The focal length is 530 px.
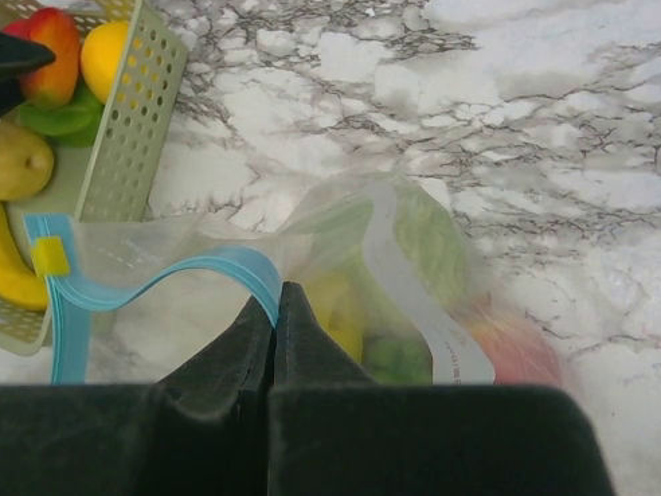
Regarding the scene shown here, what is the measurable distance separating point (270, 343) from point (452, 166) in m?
0.303

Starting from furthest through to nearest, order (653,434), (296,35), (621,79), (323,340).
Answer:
(296,35), (621,79), (653,434), (323,340)

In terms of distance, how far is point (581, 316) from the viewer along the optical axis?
0.344 m

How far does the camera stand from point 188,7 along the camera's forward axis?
47.2 cm

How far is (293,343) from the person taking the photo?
99 millimetres

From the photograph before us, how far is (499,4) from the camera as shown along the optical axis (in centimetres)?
38.4

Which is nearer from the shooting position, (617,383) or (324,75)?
(617,383)

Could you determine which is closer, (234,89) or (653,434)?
(653,434)

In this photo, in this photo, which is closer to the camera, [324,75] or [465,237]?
[465,237]

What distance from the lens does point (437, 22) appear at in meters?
0.396

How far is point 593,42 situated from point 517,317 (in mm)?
194

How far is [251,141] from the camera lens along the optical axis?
1.422 ft

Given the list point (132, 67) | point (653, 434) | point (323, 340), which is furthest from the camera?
point (132, 67)

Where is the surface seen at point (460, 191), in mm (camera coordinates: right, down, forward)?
(91, -40, 377)

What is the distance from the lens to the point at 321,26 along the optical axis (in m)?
0.427

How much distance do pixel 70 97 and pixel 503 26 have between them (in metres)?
0.354

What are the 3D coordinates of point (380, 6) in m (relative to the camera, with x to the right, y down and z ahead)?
(0.040, -0.192, 0.412)

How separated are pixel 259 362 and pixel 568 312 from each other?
30.5 cm

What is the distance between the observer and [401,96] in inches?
15.68

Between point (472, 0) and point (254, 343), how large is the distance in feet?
1.227

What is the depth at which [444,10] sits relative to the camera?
0.396 m

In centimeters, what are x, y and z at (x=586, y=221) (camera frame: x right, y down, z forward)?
(16.6, -1.8, 35.0)

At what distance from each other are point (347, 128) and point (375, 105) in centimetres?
2.8
